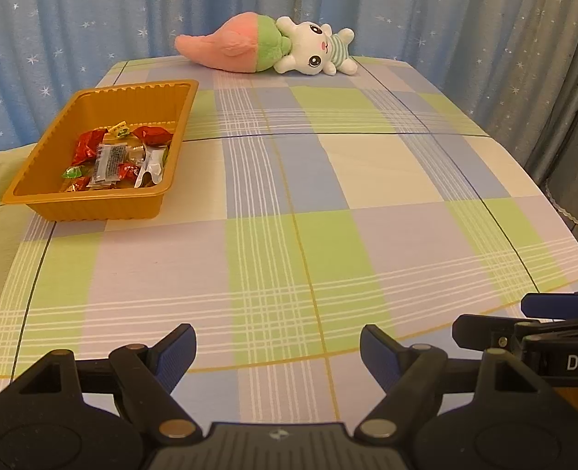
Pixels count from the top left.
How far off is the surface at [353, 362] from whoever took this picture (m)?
It's 0.284 metres away.
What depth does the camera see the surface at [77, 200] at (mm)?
Maybe 304 millimetres.
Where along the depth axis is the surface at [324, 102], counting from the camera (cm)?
I'd say 60.5 centimetres.
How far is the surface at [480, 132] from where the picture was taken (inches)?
About 24.1 inches from the camera.
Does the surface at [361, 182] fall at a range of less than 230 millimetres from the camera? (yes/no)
no
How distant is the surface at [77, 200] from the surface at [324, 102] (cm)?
The distance is about 46.4 centimetres.
